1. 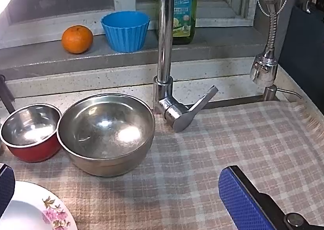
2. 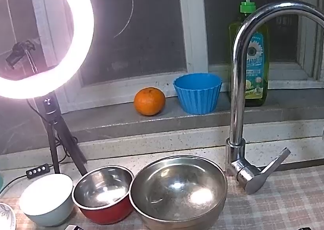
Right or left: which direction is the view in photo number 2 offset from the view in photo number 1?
Left.
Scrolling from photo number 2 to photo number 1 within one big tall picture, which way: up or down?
Down.
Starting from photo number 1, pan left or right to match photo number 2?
Left.
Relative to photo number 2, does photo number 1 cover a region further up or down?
Down.
